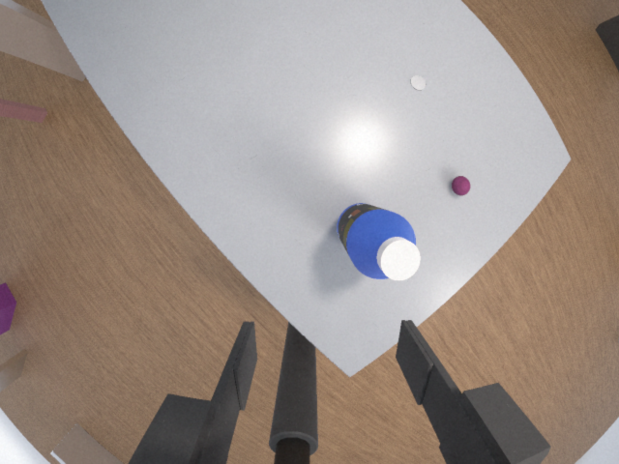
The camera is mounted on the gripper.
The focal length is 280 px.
[INFO] the coin located at (418, 82) vs the bottle located at (373, 237) nearer: bottle
[INFO] lens-to-ball located at (460, 186) distance (inches): 12.8
[INFO] the spot at pixel (275, 99) camera range (inches): 13.1
[INFO] the spot at pixel (616, 260) observed depth (inches): 41.0
[INFO] more distant: the spot at pixel (364, 371) or the spot at pixel (369, 175): spot at pixel (364, 371)
[INFO] nearer the camera, the spot at pixel (190, 188) or the spot at pixel (445, 309): spot at pixel (190, 188)
[INFO] measured depth of the spot at pixel (310, 303) (inches): 14.8
[INFO] the ball located at (460, 186) ↔ the coin located at (418, 82) distance (inches): 6.0
